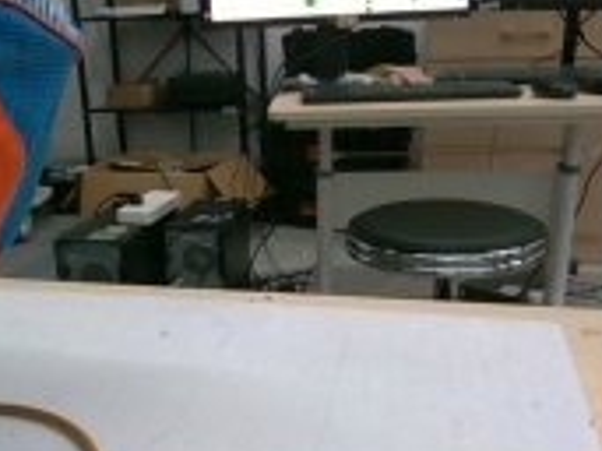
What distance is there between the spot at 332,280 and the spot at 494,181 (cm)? 49 centimeters
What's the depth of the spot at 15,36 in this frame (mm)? 225 millimeters
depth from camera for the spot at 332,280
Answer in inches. 84 inches
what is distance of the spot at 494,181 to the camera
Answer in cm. 196 centimeters
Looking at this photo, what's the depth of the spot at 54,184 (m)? 3.30 meters
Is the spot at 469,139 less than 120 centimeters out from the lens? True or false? false
